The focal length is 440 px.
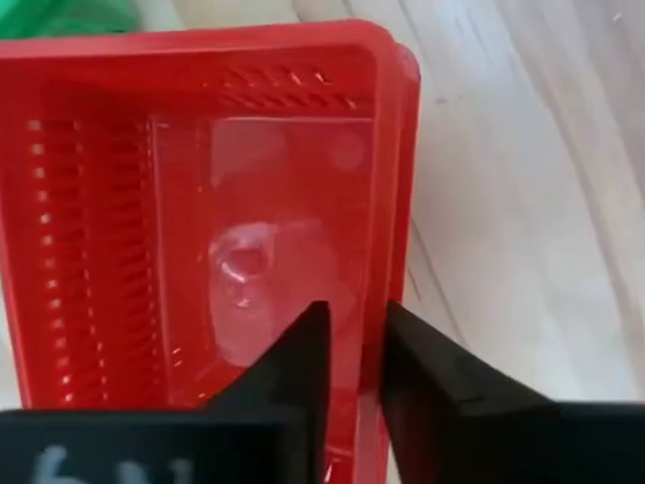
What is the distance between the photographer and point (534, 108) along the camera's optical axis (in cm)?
16.4

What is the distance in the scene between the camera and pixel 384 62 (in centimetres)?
7.6

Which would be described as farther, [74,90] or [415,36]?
[415,36]

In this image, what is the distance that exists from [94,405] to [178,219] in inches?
2.88

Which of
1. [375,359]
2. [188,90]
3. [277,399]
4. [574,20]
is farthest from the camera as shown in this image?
[574,20]

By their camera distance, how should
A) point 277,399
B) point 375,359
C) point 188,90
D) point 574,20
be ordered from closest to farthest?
1. point 277,399
2. point 375,359
3. point 188,90
4. point 574,20

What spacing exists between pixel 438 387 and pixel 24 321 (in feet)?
0.394

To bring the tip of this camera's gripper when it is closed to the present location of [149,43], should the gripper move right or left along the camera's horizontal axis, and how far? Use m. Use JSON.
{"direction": "left", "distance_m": 0.044}

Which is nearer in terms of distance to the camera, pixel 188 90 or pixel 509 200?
pixel 188 90

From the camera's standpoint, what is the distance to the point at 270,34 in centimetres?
8.5

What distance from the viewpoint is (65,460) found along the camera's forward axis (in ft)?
0.109

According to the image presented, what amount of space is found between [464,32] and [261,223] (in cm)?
10.4

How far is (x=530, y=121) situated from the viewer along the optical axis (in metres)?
0.165

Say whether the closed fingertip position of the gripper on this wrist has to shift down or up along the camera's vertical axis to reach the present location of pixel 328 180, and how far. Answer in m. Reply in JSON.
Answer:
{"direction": "up", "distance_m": 0.041}

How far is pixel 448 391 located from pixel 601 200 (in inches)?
5.65

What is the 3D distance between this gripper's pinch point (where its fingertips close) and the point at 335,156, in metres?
0.068

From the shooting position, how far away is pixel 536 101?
163 millimetres

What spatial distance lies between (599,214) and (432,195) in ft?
0.209

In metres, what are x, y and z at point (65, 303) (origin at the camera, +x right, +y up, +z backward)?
(-0.083, -0.020, -0.136)

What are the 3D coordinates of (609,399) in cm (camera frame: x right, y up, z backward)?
(12.2, -6.7, -18.6)

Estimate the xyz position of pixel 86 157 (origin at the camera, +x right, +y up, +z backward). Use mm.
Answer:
(-76, 27, -137)

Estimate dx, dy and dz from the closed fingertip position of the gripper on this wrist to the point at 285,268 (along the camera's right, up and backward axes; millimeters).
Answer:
(-22, 9, -62)

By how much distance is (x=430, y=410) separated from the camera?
65mm

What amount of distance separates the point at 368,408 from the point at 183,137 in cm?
11.9

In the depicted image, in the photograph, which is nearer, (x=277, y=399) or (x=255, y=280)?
(x=277, y=399)

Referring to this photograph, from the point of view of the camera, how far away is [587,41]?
0.513 ft

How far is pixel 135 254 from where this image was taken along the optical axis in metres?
0.162
